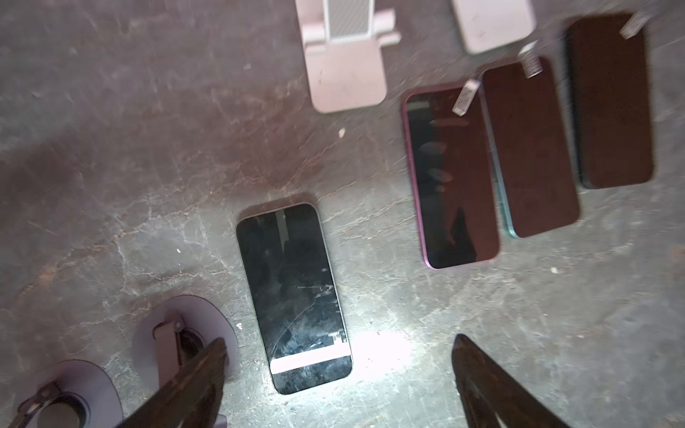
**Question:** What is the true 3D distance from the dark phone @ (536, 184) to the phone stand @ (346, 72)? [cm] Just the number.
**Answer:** 19.5

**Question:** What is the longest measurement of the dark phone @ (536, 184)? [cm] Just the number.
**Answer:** 14.4

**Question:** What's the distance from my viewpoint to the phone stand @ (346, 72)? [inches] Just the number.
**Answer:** 8.2

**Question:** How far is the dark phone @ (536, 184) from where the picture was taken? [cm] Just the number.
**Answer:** 21.8

